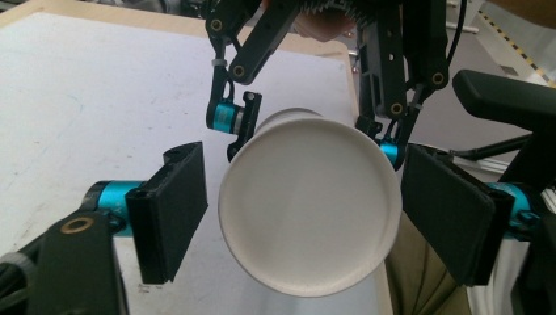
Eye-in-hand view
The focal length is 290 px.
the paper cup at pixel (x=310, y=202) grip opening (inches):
2.0
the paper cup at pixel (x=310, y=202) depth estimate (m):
0.082
